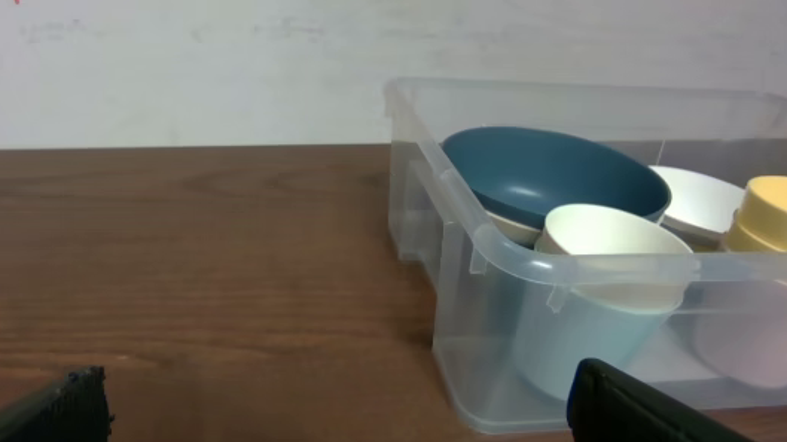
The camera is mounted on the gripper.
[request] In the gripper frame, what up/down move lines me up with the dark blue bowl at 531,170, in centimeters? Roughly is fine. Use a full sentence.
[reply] The up/down move of the end effector in its own frame that lines it up with the dark blue bowl at 531,170 is 8 cm down.
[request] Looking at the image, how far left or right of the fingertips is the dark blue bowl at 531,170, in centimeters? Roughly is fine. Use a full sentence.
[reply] The sideways correction needed to align the end effector with the dark blue bowl at 531,170 is 18 cm to the right.
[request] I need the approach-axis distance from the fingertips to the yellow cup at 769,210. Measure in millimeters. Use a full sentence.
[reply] The yellow cup at 769,210 lies ahead of the gripper tips, along the gripper axis, by 172 mm.
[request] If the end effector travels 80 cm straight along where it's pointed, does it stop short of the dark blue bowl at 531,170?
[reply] no
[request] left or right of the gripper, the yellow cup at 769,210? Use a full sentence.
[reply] With respect to the fingers, the yellow cup at 769,210 is located on the right.
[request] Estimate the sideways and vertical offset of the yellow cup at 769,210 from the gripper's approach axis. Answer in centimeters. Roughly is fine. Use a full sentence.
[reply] To line the gripper up with the yellow cup at 769,210 in its own frame, it should move 25 cm to the right and 4 cm down.
